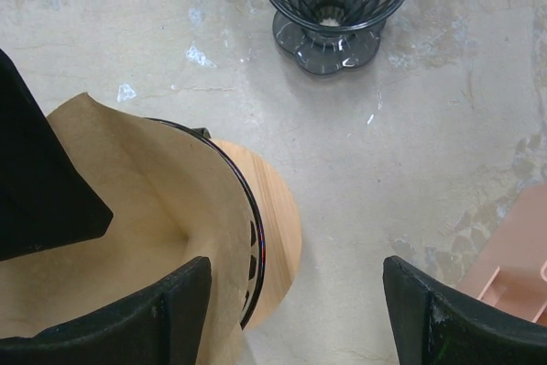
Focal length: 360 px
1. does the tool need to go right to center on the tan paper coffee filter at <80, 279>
nope
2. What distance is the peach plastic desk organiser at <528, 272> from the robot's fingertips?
About 167 mm straight-line.
